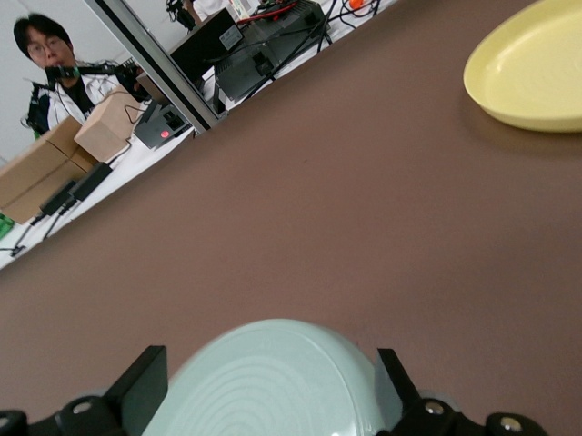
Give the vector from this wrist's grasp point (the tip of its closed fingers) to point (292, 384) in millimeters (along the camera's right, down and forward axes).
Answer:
(9, 31, 36)

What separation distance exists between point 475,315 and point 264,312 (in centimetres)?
15.5

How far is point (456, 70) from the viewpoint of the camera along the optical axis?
0.354 metres

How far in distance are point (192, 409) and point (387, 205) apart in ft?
0.675

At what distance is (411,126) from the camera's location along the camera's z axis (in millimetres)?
334

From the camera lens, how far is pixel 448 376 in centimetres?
18.4

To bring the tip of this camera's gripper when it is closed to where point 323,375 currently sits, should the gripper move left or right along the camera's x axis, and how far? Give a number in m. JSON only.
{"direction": "right", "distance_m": 0.026}

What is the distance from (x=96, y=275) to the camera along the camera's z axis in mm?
500

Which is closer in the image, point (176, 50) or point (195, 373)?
point (195, 373)

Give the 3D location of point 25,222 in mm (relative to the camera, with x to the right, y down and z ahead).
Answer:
(-775, 0, 1007)

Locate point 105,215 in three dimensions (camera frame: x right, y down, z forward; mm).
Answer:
(-348, -12, 650)

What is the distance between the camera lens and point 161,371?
14.4 cm

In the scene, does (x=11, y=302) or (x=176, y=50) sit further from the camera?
(x=176, y=50)

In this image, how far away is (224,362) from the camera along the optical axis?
239 mm

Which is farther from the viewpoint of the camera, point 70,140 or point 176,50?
point 70,140

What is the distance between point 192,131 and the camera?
2.299ft

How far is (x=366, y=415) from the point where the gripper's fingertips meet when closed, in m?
0.055

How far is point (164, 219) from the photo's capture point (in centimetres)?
50.0

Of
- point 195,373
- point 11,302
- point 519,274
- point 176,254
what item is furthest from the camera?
point 11,302

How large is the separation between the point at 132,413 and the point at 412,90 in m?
0.374

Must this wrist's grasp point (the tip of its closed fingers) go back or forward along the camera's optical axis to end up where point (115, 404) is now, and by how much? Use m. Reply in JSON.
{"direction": "back", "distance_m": 0.052}

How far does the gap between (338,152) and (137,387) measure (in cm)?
30.0

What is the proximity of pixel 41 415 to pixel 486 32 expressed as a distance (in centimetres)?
60.7

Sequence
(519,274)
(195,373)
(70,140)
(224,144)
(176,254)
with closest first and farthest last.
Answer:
(519,274) → (195,373) → (176,254) → (224,144) → (70,140)

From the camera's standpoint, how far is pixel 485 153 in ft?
0.872

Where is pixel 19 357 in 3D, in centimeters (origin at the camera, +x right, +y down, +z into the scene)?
(-36.5, 18.0, 46.5)

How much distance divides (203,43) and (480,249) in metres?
0.700
